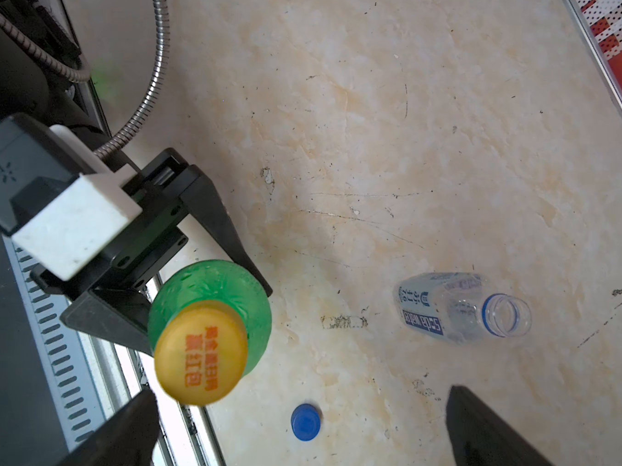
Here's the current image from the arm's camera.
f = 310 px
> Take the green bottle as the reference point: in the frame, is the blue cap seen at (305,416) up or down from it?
Down.
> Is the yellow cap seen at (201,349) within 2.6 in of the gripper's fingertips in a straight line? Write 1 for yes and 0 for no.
1
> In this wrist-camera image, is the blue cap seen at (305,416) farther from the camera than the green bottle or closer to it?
Farther.
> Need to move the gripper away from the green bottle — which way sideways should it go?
Right.
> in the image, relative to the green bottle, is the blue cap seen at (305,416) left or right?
Right.
